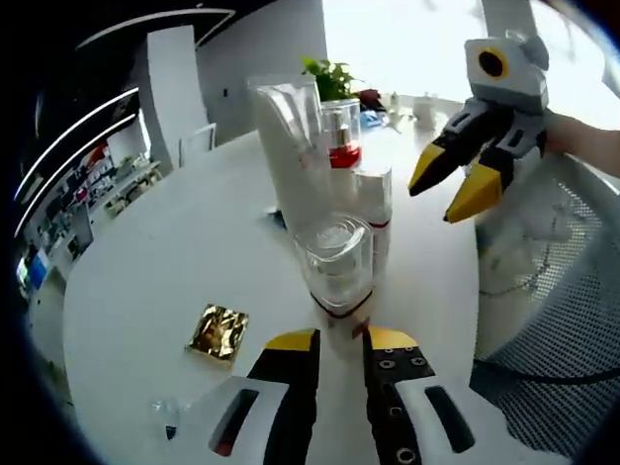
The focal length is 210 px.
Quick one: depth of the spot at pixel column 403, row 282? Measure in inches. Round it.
The spot at pixel column 403, row 282 has a depth from the camera of 8 inches.
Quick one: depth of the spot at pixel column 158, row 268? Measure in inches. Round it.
The spot at pixel column 158, row 268 has a depth from the camera of 11 inches.
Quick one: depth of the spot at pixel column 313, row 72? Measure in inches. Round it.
The spot at pixel column 313, row 72 has a depth from the camera of 31 inches.
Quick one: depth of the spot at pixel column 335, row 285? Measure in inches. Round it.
The spot at pixel column 335, row 285 has a depth from the camera of 5 inches.
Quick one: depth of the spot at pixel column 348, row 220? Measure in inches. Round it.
The spot at pixel column 348, row 220 has a depth from the camera of 5 inches.
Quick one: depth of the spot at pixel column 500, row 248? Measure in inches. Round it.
The spot at pixel column 500, row 248 has a depth from the camera of 7 inches.
